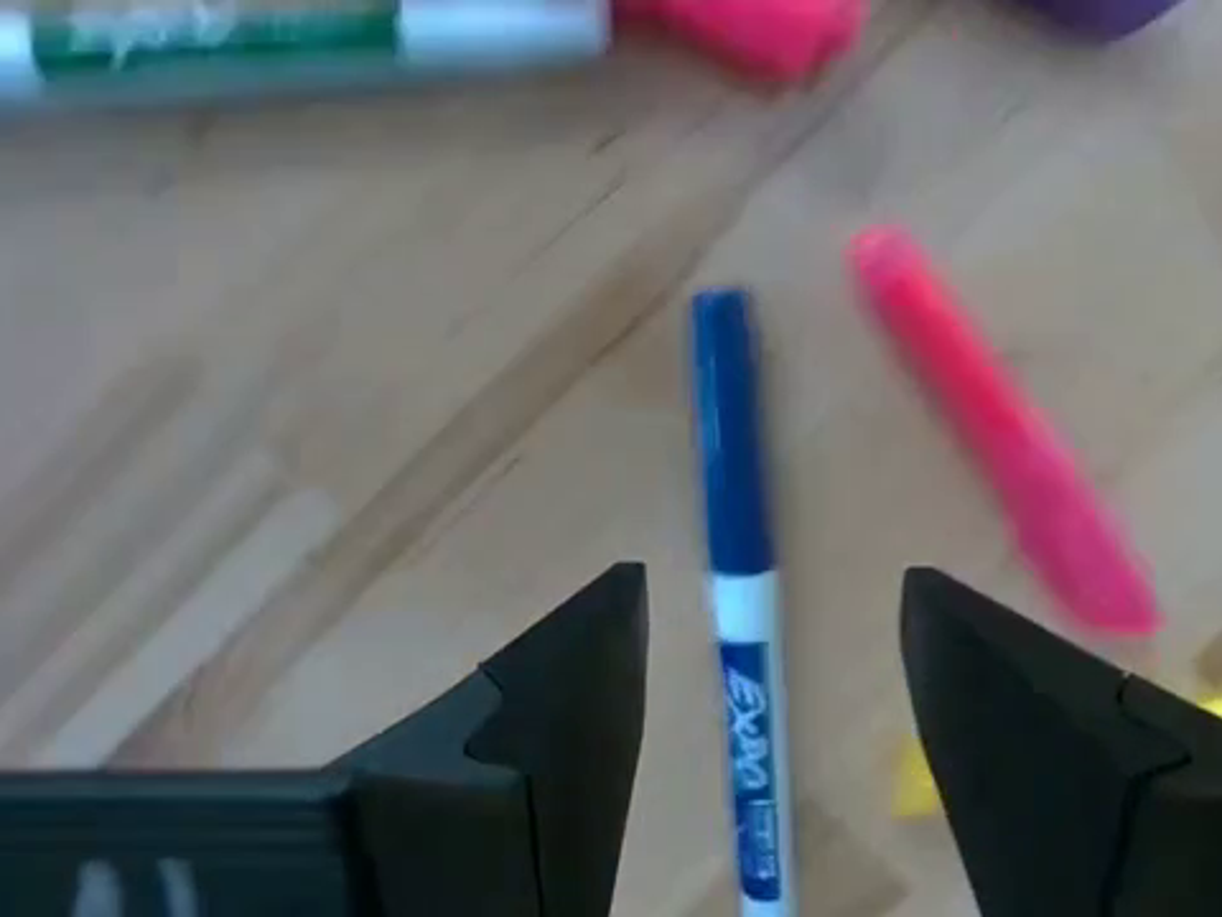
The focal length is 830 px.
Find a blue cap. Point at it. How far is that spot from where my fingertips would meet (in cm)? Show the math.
Where the fingertips would meet: at (791, 612), depth ≈ 11.0 cm
Blue cap: at (731, 561), depth ≈ 13.8 cm
Ahead = object depth - fingertip depth = 13.8 - 11.0 = 2.8 cm
Right of the fingertips ≈ -0.7 cm
Down from the fingertips ≈ -0.3 cm
Total distance = sqrt(ahead^2 + right^2 + down^2) = sqrt(2.8^2 + (-0.7)^2 + (-0.3)^2) = 2.9 cm
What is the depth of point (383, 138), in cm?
12.8
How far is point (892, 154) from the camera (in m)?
0.140
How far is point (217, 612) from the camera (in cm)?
13.6
